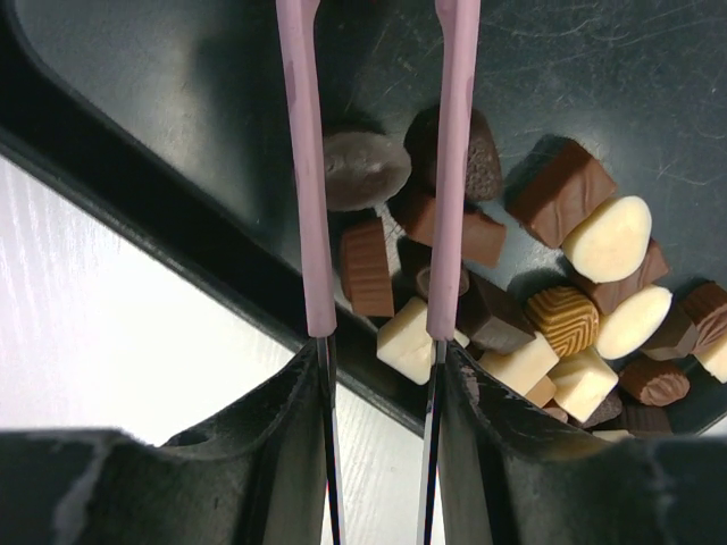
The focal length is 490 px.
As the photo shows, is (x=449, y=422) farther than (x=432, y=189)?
No

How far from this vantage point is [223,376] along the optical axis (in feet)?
0.647

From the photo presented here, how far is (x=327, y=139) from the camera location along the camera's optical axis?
14.0cm

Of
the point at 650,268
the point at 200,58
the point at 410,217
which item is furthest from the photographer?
the point at 650,268

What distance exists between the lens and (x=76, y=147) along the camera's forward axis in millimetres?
133

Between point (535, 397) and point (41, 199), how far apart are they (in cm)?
19.9

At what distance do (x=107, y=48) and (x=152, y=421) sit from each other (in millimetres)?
138

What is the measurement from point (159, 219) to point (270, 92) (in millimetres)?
50

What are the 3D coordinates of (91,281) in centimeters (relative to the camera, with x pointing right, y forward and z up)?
(-9.0, 16.7, -0.3)

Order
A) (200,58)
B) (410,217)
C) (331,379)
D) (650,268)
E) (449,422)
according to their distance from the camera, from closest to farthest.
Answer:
(449,422), (331,379), (200,58), (410,217), (650,268)

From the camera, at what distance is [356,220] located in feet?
0.562

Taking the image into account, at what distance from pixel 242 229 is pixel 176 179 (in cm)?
2.6

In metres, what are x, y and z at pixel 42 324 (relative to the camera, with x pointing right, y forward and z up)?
(-0.108, 0.171, -0.017)

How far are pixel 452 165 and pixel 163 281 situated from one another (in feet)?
0.368

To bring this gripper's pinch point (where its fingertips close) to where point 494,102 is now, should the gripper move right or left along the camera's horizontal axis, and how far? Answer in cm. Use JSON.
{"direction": "right", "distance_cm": 3.8}

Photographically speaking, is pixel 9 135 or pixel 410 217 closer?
pixel 9 135

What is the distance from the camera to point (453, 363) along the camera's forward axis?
11.1cm

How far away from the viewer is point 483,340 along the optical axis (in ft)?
0.594

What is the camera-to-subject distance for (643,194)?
19.4cm

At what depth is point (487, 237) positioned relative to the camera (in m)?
0.165

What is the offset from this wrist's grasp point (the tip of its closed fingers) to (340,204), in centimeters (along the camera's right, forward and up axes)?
(-1.3, 0.2, 4.0)

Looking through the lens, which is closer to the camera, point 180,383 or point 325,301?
point 325,301

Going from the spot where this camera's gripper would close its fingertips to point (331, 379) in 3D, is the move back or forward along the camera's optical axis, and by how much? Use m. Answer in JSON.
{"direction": "back", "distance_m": 0.030}

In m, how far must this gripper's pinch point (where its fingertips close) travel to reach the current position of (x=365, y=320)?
0.046

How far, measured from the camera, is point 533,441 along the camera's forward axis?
0.068 m

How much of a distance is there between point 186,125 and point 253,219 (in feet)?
0.117

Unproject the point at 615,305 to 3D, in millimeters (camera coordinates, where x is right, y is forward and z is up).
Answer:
(105, 199, -14)
